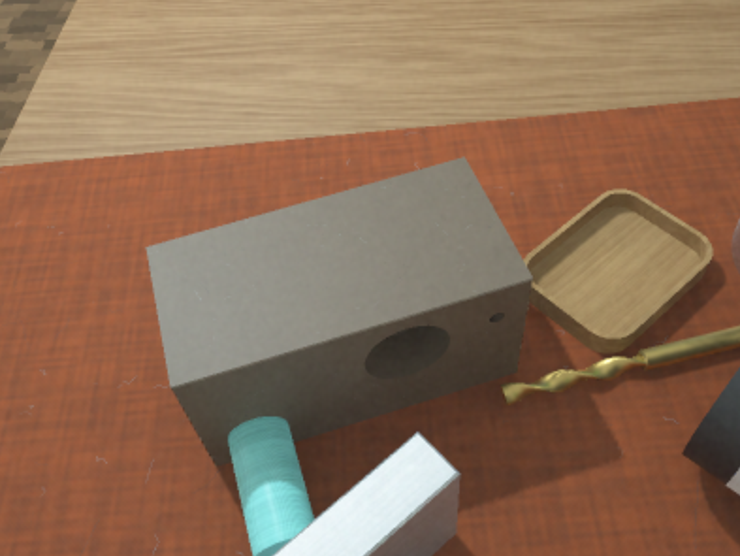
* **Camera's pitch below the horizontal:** 54°
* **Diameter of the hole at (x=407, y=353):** 3.0 cm
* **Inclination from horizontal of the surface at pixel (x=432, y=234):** 0°
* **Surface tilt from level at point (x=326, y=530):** 0°
